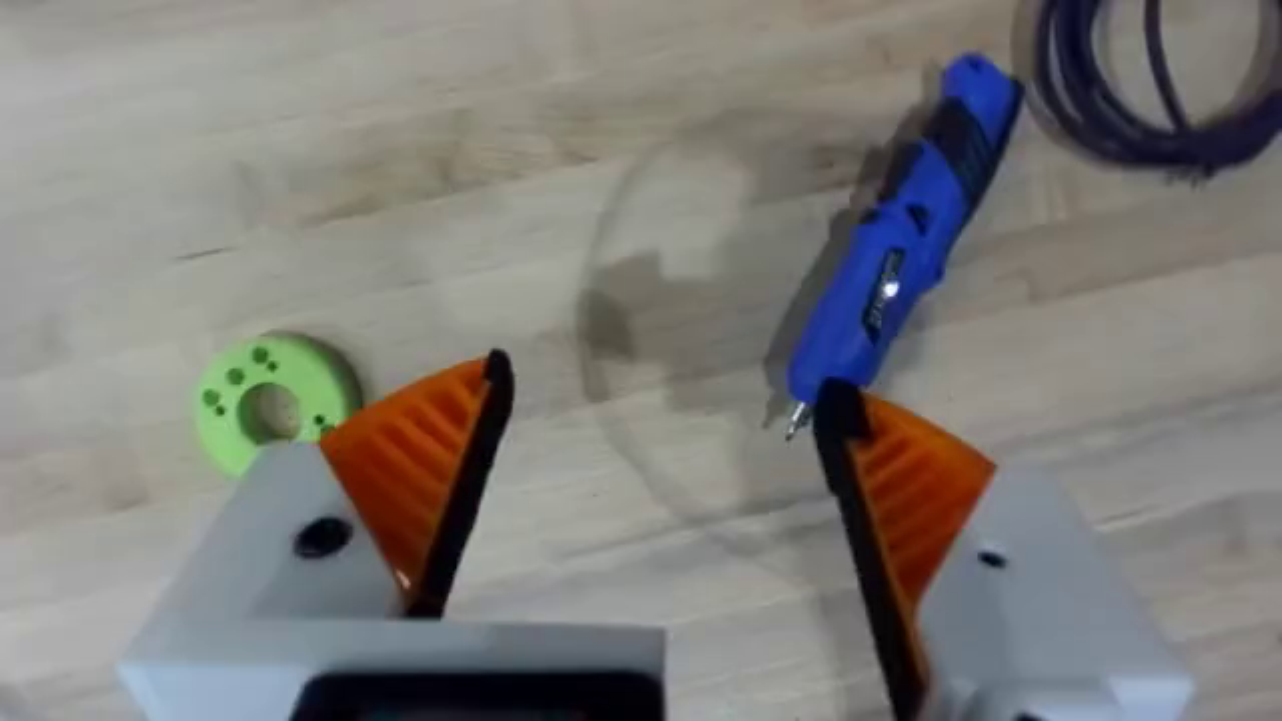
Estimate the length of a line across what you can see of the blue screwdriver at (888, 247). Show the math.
Physical size ≈ 5.3 cm
Edge pixels: (853, 230), (943, 275)
Size in the image = sqrt((943 - 853)^2 + (275 - 230)^2) = 101 px
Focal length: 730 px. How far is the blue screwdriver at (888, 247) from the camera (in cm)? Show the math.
Distance = focal length * physical size / size in the image = 730 * 5.3 / 101 = 38.3 cm
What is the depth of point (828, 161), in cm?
41.4
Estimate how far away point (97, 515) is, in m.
0.444
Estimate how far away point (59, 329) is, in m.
0.431
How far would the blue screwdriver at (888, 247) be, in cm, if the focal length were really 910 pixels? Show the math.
Distance = focal length * physical size / size in the image = 910 * 5.3 / 101 = 47.8 cm
